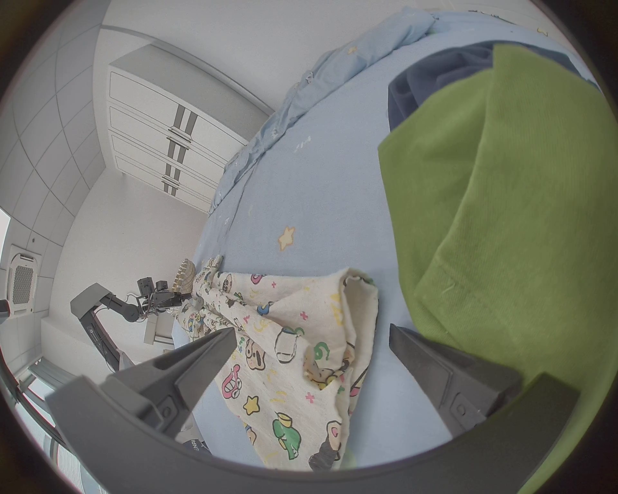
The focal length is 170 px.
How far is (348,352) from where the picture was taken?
0.091 meters

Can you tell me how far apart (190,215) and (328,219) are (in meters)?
2.783

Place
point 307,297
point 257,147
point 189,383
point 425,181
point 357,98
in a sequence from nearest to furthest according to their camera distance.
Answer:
point 189,383 < point 425,181 < point 307,297 < point 357,98 < point 257,147

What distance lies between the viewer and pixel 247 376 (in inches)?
6.36

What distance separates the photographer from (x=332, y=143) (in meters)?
0.241

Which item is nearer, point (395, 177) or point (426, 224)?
point (426, 224)

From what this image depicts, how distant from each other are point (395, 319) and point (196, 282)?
0.526m

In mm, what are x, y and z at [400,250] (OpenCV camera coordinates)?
(47, 1, 78)

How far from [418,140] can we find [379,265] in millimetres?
86

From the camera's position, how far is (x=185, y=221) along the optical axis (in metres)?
2.189

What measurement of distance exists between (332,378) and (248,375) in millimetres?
136

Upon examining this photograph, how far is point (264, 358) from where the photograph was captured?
0.142 metres

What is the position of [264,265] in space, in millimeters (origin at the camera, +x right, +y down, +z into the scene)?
(-64, 26, 240)

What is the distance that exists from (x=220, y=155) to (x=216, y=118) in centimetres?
36.2

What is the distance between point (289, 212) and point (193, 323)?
0.341m

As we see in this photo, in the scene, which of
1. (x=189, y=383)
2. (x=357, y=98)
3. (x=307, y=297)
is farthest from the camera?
(x=357, y=98)

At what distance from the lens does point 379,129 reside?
17.4 centimetres

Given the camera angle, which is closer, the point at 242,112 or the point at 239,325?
the point at 239,325

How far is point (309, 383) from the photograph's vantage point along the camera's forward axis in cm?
8.6

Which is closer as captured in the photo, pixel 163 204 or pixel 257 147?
pixel 257 147

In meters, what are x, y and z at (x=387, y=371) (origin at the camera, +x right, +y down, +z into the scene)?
(0.049, 0.077, 0.083)

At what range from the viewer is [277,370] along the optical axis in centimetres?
12.7

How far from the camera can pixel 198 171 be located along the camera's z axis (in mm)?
1472
